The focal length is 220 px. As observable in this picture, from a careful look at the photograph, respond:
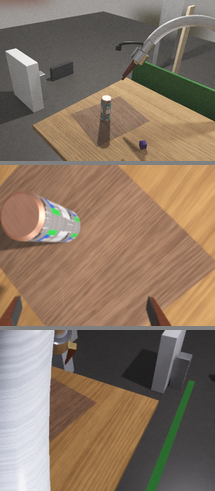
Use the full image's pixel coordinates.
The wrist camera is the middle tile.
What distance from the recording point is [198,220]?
1.052 feet

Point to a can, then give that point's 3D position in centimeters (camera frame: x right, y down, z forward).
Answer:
(38,219), at (-7.0, -2.6, 21.7)

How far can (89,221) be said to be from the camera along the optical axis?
1.136ft

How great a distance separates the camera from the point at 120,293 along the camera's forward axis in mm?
339

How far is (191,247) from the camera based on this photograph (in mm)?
321

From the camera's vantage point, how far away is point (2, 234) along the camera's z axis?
37.3 cm

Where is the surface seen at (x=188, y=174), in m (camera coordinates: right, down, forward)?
(0.113, -0.101, 0.323)

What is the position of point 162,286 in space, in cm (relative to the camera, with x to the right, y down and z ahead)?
(7.8, 5.8, 32.8)

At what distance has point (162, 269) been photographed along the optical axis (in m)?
0.328

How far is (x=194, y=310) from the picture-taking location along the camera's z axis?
32.2cm

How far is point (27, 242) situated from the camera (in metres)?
0.365
